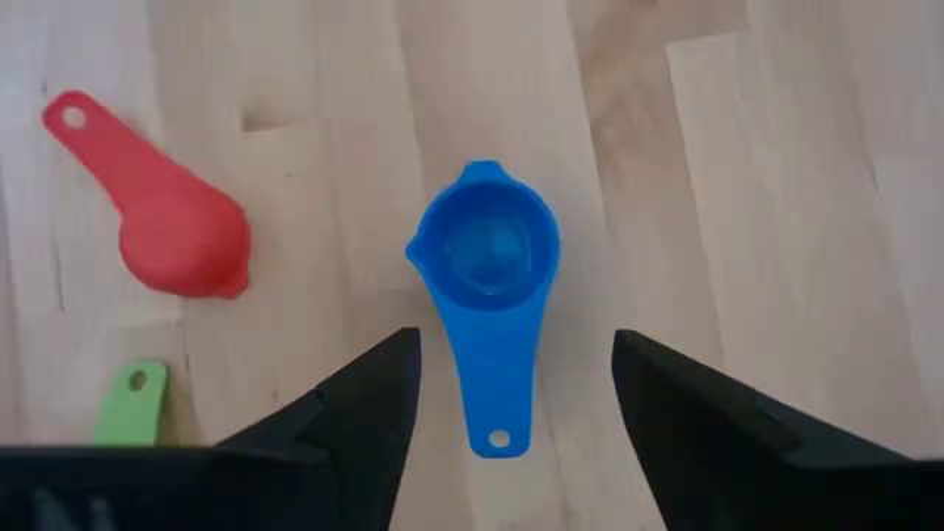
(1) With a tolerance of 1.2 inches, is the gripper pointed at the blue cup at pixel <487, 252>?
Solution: Yes.
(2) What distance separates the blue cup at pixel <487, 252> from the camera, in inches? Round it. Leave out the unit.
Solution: 8
